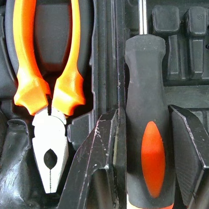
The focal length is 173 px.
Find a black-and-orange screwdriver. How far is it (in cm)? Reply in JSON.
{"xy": [146, 131], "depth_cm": 7.9}
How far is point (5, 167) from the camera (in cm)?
10.3
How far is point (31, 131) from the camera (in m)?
0.107
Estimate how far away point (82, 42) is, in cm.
10.8
